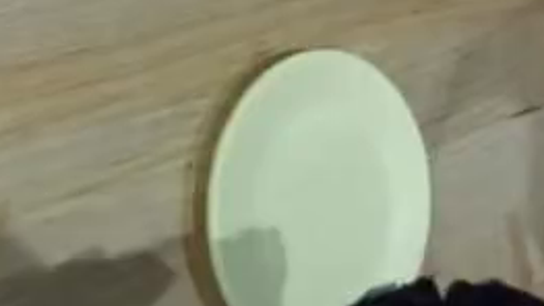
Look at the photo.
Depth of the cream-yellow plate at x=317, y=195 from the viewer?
27.7 cm

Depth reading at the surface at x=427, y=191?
31.4 cm

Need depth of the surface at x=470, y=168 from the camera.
35.0 cm

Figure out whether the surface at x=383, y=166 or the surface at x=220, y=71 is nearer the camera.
the surface at x=220, y=71

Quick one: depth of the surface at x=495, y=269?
36.5 cm

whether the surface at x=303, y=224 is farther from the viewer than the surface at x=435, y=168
no

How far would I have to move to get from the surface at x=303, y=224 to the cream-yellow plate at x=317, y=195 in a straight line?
1.3 cm

